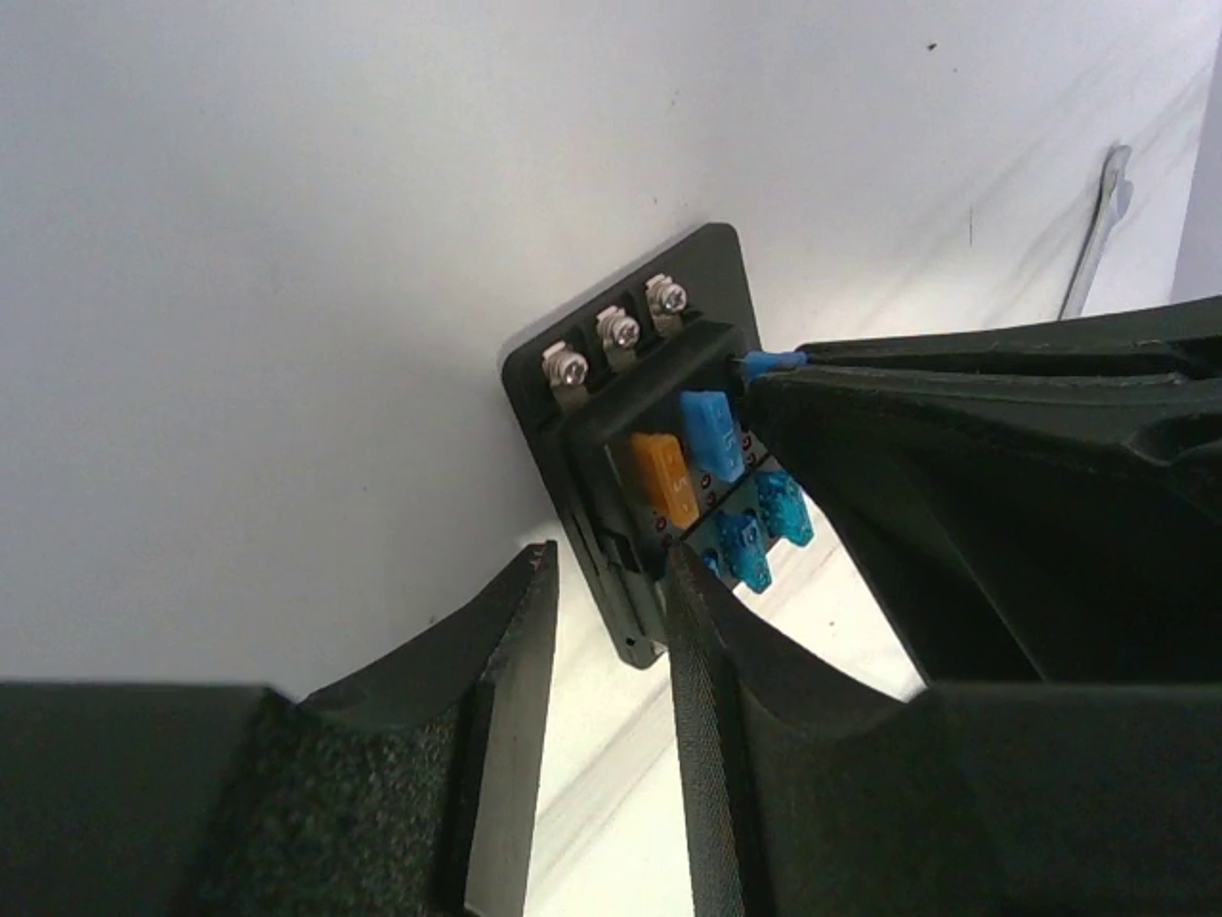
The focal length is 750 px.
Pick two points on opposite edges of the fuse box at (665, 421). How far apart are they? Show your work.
True size ≈ 7.5 cm
Edge pixels: (596, 297), (759, 591)
Size in pixels = sqrt((759 - 596)^2 + (591 - 297)^2) = 336 px
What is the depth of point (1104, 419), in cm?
9.4
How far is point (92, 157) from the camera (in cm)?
9.3
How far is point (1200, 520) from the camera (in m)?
0.084
